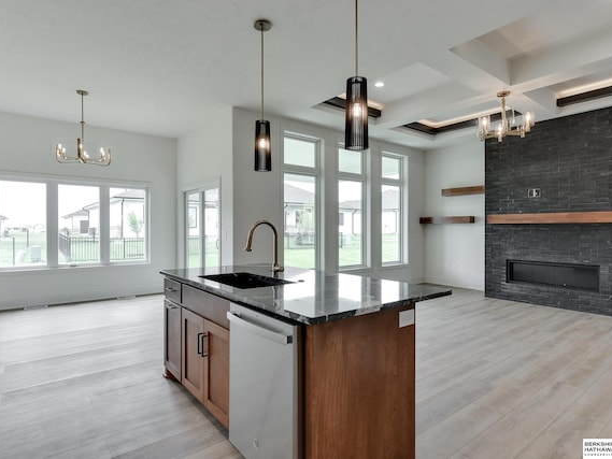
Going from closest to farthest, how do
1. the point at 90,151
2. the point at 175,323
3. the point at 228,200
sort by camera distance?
the point at 175,323
the point at 228,200
the point at 90,151

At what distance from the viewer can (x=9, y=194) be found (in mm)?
5722

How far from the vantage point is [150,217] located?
6.84m

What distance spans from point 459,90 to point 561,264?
3151mm

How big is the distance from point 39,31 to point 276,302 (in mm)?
3359

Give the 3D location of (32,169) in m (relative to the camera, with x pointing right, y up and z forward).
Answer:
(-4.18, 0.92, 5.80)

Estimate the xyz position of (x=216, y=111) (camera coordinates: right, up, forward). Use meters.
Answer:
(-1.30, 1.73, 5.45)

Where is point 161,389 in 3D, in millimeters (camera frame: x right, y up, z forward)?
(-1112, -1238, 2894)

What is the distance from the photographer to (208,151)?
5944 mm

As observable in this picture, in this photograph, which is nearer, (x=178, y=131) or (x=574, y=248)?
(x=574, y=248)

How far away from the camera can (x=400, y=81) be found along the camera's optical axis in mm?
4857

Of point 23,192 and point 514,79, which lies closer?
point 514,79

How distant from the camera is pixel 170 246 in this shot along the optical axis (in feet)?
23.1

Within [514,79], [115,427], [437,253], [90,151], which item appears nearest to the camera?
[115,427]

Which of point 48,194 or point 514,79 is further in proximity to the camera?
point 48,194

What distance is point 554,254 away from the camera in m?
5.68

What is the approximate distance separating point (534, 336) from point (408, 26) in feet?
11.7

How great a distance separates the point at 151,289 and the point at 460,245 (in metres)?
6.06

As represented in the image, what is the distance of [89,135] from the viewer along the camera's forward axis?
6.24m

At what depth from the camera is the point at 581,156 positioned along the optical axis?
211 inches

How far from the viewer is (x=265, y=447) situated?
1.80 m

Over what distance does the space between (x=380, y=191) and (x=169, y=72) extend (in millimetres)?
4404

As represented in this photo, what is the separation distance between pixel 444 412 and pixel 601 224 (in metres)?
4.43
